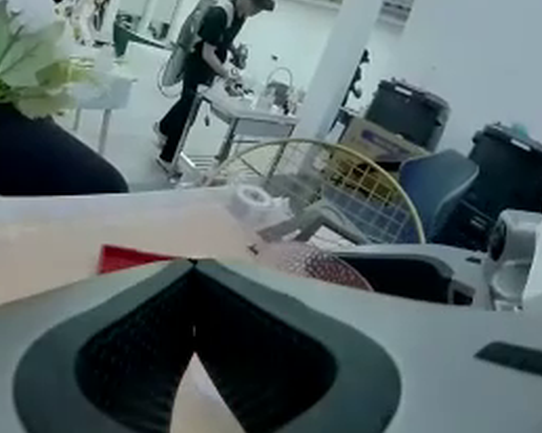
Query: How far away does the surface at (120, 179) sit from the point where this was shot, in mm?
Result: approx. 667 mm
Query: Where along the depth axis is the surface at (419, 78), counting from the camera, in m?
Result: approx. 2.508 m
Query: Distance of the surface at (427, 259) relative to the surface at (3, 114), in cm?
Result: approx. 73.9 cm
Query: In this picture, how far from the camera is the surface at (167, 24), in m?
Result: approx. 4.055 m
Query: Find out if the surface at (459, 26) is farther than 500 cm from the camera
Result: no
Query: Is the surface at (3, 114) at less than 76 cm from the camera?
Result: yes
